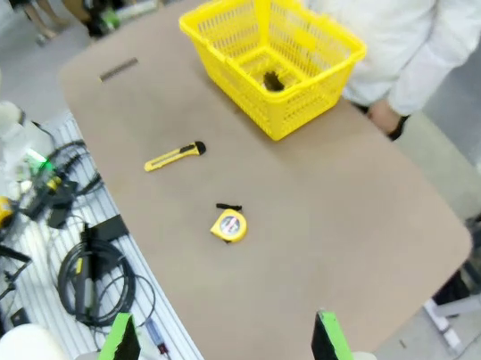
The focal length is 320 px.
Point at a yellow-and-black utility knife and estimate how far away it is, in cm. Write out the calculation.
Position in the image: (195, 149)
Endpoints: (144, 169), (204, 145)
Apparent span = sqrt((204 - 144)^2 + (169 - 145)^2) = 65 px
Physical span ≈ 14.4 cm
Distance from the camera = focal length * physical span / apparent span = 320 * 14.4 / 65 = 70.9 cm
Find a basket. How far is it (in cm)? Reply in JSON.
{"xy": [244, 39], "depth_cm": 75.4}
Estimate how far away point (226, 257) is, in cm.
61.9
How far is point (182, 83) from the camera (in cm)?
80.4
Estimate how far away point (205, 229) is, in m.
0.646
